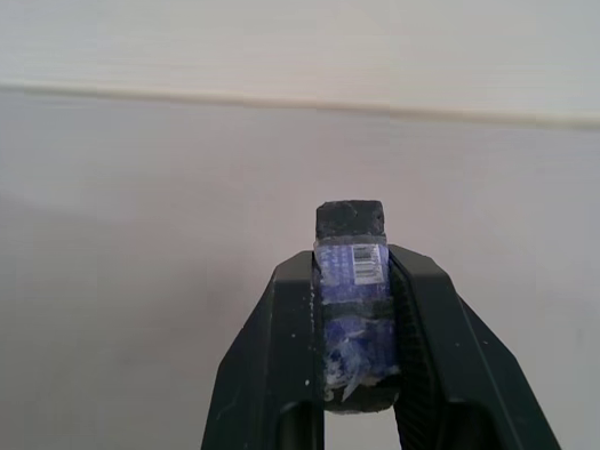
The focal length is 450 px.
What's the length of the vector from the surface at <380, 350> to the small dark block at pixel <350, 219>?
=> 30 mm
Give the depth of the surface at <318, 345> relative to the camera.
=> 67 mm
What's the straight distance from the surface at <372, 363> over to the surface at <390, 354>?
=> 4 mm
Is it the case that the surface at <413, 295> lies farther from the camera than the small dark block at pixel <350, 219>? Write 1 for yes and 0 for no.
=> 0
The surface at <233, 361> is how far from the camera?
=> 64 mm
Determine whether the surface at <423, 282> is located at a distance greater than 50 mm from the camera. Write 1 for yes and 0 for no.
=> 1
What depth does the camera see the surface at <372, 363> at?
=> 73 mm
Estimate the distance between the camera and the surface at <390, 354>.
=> 74 mm
